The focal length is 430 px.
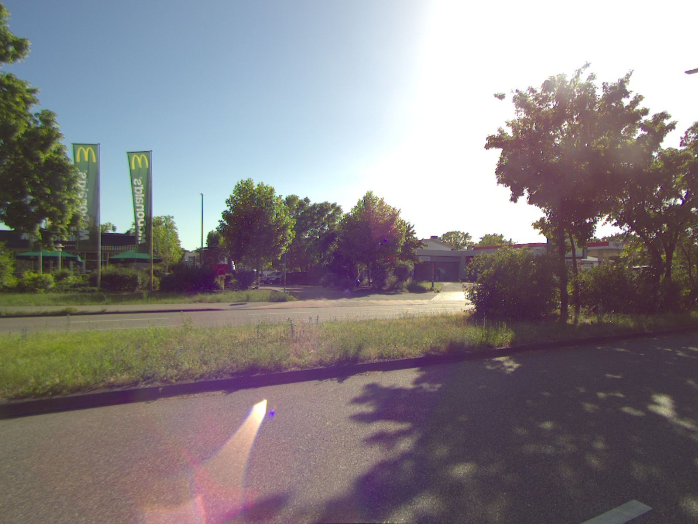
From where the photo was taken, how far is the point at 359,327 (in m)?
9.14

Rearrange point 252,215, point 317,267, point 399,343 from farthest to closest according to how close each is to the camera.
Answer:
point 317,267, point 252,215, point 399,343

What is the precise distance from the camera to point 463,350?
23.7ft

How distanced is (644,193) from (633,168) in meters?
2.80

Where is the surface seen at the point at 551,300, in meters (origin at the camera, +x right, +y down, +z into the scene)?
(5.34, 0.98, 11.16)

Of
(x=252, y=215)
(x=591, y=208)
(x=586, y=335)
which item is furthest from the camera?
(x=252, y=215)

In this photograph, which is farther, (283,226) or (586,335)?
(283,226)

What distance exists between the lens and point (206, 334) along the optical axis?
26.3 feet

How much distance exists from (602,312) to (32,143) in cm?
2416

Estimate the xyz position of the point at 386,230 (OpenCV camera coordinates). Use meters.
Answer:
(3.22, -2.55, 36.23)

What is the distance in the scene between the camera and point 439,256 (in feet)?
204

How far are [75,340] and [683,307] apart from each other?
54.1ft

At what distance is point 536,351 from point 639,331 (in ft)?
12.4

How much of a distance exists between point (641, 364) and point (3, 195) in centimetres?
2334

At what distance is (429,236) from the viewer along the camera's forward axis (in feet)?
253

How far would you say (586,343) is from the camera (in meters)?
8.65

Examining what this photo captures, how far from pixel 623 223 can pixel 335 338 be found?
462 inches

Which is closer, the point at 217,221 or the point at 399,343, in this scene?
the point at 399,343

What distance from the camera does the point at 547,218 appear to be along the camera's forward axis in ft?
44.4

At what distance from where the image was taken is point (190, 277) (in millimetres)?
28703

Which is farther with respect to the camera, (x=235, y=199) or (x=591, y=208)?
(x=235, y=199)

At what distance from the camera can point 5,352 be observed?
6.09 m

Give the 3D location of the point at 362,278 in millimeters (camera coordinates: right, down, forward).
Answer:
(1549, 1812, 48637)
